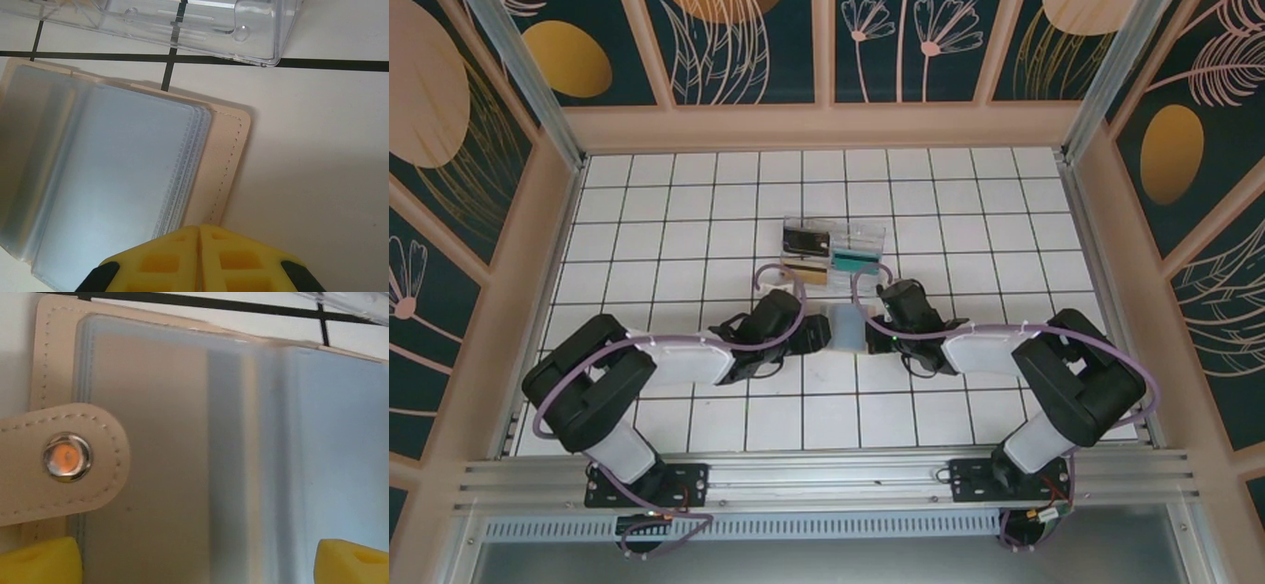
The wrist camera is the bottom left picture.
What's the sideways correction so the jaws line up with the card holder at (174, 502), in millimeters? 7 mm to the left
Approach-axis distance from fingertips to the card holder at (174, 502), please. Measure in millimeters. approx. 20 mm
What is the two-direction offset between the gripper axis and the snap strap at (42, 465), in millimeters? 32 mm to the left / 29 mm up
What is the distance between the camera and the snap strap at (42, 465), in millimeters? approx. 77 mm
